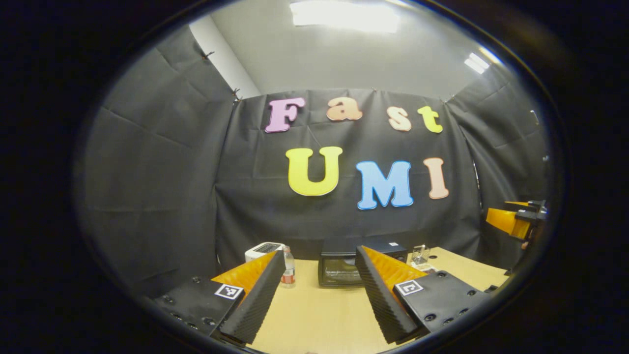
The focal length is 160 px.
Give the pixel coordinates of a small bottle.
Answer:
[288,267]

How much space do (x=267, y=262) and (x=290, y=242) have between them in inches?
33.00

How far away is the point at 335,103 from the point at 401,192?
0.915 metres

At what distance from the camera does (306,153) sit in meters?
1.001

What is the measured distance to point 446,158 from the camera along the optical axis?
882 millimetres

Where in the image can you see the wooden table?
(315, 314)

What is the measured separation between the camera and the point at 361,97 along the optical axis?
1.127 metres

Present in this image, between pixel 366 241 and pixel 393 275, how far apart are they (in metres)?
0.653

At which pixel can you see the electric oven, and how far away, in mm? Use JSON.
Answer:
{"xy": [339, 267], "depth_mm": 518}

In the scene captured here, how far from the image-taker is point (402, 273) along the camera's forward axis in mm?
80

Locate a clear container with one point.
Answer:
(419,254)

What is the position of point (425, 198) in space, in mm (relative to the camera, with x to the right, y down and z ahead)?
(720, 134, 833)

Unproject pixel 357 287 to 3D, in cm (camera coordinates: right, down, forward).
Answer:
(17.5, 50.0, 48.7)

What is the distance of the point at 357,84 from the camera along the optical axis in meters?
1.979

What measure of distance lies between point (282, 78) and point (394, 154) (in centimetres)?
229.8

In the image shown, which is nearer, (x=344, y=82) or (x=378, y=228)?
(x=378, y=228)

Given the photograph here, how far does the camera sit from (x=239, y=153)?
1028 mm

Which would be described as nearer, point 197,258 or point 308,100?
point 197,258

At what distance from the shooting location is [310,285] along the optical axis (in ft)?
1.788

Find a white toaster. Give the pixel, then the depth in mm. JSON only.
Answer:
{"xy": [262, 250], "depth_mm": 596}

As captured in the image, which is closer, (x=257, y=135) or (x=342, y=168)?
(x=342, y=168)

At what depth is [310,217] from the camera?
0.894m
